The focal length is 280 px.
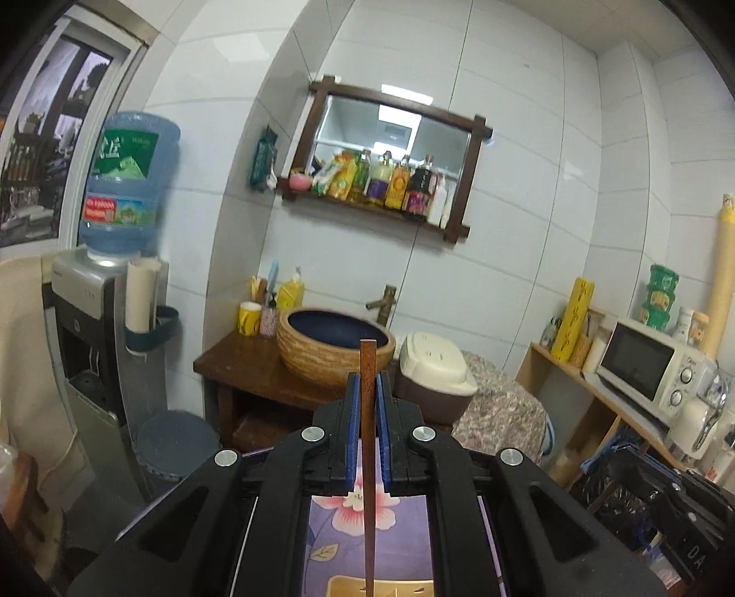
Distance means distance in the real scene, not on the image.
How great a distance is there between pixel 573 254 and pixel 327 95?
1329 mm

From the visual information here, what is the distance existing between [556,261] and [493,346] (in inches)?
20.14

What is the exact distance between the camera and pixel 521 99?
0.905 meters

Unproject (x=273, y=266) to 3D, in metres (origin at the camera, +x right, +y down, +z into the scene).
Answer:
(-0.372, -0.165, 1.056)

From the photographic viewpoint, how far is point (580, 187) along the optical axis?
1003 millimetres

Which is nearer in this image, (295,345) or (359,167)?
(295,345)

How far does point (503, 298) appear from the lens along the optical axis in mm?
1140

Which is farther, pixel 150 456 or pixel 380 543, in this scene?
pixel 150 456

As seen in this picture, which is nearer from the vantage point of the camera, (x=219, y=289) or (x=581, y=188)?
(x=219, y=289)

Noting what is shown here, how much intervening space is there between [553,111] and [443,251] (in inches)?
38.56

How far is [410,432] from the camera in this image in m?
0.078

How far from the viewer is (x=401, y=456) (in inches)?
2.82

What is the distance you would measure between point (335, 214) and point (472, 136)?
0.656 metres

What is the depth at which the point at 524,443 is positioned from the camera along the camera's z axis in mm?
760

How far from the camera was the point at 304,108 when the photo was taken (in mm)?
939

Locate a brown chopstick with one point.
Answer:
[368,459]

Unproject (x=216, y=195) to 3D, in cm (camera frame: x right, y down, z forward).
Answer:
(-42.2, -31.1, 65.7)

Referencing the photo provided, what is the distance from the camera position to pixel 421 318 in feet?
3.809
